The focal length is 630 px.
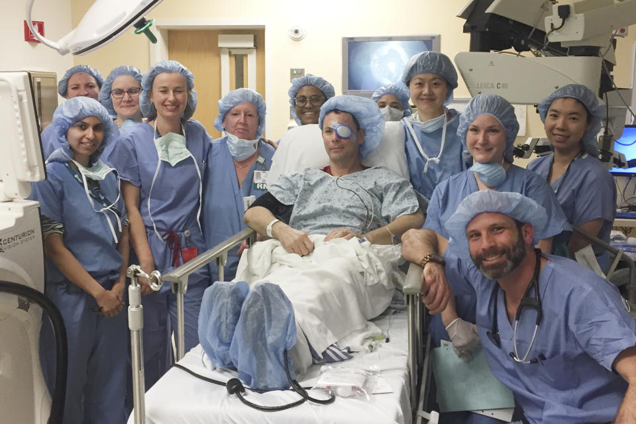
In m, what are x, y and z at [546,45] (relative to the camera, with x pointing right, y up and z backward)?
(0.91, 0.67, -2.53)

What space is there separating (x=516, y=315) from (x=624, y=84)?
375cm

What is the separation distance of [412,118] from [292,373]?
56.0 inches

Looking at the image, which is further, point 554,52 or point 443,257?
point 554,52

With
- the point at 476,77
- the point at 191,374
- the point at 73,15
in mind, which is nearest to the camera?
the point at 191,374

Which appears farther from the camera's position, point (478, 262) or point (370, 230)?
point (370, 230)

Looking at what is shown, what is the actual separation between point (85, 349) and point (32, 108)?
896 millimetres

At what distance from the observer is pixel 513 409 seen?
2.02 m

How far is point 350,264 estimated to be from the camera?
211 cm

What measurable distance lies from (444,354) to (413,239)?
410 millimetres

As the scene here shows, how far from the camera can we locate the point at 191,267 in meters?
1.91

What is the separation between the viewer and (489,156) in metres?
2.20

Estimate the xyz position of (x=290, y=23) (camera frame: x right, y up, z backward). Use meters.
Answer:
(-0.22, 1.53, -5.16)

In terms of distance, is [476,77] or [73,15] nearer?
[476,77]

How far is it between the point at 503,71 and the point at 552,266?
0.96m

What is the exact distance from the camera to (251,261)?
2.43 meters

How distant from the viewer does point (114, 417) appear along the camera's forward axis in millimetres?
2414

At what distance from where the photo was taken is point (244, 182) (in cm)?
285

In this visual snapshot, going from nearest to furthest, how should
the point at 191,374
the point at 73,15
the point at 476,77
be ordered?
the point at 191,374, the point at 476,77, the point at 73,15

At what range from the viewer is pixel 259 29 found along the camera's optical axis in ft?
17.5

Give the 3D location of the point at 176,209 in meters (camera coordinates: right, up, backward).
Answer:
(-0.60, 0.01, -2.68)

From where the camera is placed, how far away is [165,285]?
8.36 feet

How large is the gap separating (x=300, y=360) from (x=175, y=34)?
170 inches
